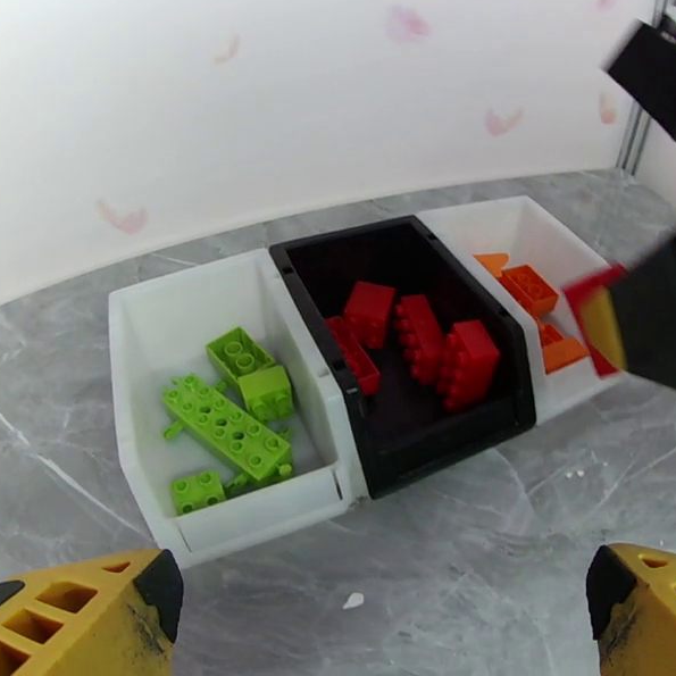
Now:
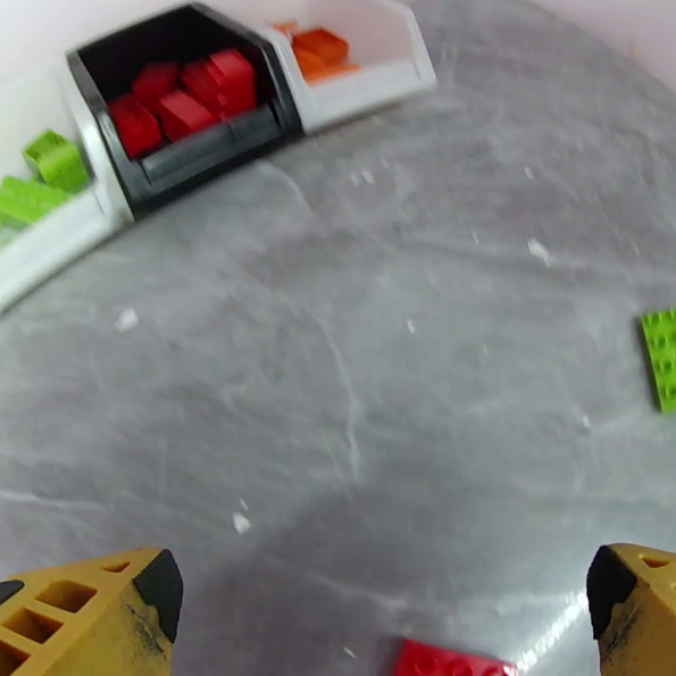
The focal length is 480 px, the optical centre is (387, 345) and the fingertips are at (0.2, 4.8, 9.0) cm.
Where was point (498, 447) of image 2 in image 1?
out of view
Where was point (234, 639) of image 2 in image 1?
out of view
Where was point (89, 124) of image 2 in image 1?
[327, 386]
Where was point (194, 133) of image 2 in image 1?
[437, 421]
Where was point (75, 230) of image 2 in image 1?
[309, 508]
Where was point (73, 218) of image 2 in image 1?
[307, 494]
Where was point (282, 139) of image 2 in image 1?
[515, 431]
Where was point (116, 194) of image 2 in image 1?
[358, 481]
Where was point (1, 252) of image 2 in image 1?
[214, 506]
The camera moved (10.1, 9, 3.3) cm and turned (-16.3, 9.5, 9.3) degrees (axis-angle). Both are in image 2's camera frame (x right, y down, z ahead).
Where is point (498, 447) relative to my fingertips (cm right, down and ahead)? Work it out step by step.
In image 1: out of view, so can't triangulate
Depth ~ 22.5 cm
Right of the camera ~ 5.4 cm
Down from the camera ~ 4.9 cm
Offset = (right, down, depth) - fingertips = (5.4, 4.9, 22.5) - (0.2, 4.8, 9.0) = (5.2, 0.1, 13.5) cm
Between the fingers? no
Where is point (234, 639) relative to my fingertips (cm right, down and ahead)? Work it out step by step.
In image 1: out of view, so can't triangulate
Depth ~ 16.9 cm
Right of the camera ~ -6.6 cm
Down from the camera ~ 12.7 cm
Offset = (right, down, depth) - fingertips = (-6.6, 12.7, 16.9) - (0.2, 4.8, 9.0) = (-6.8, 7.9, 7.9) cm
Between the fingers? no
